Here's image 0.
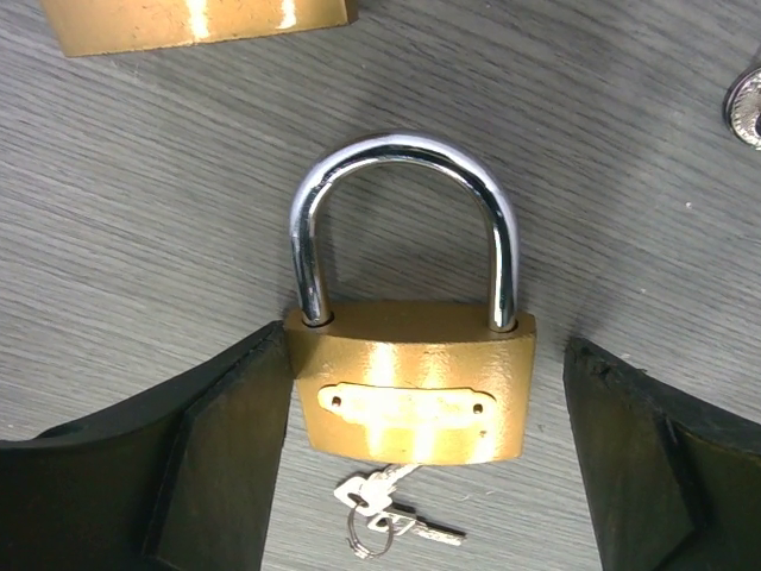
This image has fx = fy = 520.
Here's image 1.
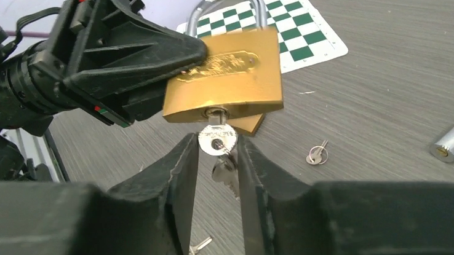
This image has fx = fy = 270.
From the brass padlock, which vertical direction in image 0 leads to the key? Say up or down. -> down
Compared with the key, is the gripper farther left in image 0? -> no
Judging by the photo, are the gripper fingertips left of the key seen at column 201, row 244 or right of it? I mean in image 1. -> right
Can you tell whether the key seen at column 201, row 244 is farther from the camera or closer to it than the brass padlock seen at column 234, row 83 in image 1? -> farther
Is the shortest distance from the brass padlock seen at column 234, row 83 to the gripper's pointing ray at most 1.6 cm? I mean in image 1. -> no
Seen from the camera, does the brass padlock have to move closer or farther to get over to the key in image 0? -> farther
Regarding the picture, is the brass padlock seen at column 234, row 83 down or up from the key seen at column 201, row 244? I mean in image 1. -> up
